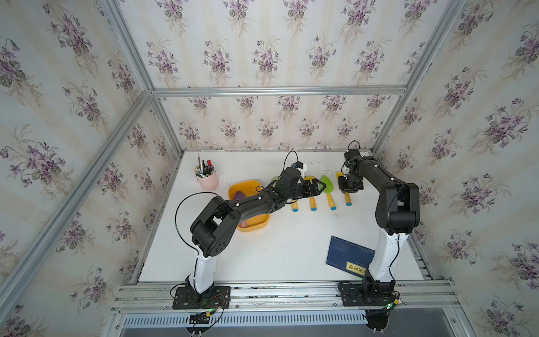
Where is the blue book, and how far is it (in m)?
(354, 258), 0.836 m
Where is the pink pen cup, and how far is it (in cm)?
(205, 175), 95.8 cm
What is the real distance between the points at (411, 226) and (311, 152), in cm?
75.6
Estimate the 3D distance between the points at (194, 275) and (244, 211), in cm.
25.2
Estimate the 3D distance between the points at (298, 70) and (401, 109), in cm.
55.9
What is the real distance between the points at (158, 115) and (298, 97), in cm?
70.8
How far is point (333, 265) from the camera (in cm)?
81.1
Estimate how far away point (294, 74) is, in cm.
94.2
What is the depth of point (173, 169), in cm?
120.1
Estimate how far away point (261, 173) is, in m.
1.132
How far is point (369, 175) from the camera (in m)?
0.684
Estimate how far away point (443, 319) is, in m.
0.720
